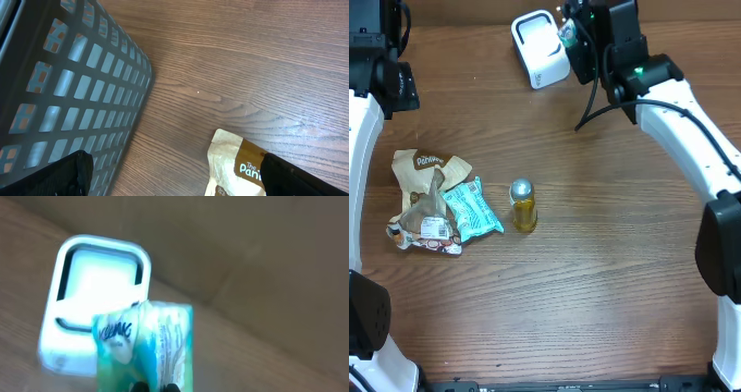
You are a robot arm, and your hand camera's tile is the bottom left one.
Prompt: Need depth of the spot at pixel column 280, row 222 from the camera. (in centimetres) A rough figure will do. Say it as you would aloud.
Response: Twenty-two centimetres.

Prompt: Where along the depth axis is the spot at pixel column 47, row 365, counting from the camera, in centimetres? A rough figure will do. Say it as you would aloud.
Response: Twenty-three centimetres.

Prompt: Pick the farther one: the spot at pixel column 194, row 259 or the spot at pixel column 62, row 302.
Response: The spot at pixel column 194, row 259.

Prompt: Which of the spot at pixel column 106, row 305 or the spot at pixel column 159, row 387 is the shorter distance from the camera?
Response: The spot at pixel column 159, row 387.

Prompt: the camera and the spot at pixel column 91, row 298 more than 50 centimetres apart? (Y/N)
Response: N.

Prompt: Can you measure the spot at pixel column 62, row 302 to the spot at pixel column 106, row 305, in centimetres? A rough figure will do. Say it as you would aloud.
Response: Four centimetres.

